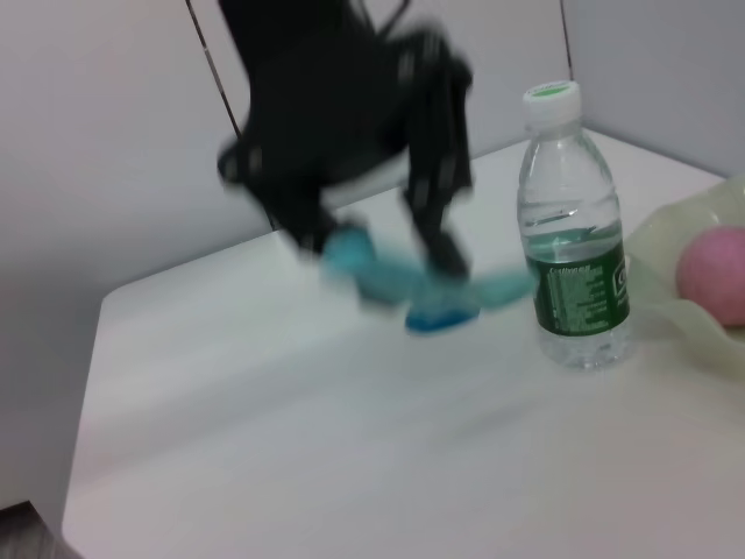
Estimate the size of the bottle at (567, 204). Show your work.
Actual size ~ 17.9 cm
Endpoints: (552, 83), (588, 368)
Apparent size = sqrt((588 - 552)**2 + (368 - 83)**2) = 287 px
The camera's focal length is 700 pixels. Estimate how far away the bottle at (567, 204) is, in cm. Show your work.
Distance = focal length * actual size / apparent size = 700 * 17.9 / 287 = 43.7 cm
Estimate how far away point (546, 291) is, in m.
0.439
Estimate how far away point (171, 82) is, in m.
0.740
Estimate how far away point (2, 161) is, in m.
0.716
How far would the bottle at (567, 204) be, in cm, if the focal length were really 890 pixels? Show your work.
Distance = focal length * actual size / apparent size = 890 * 17.9 / 287 = 55.5 cm
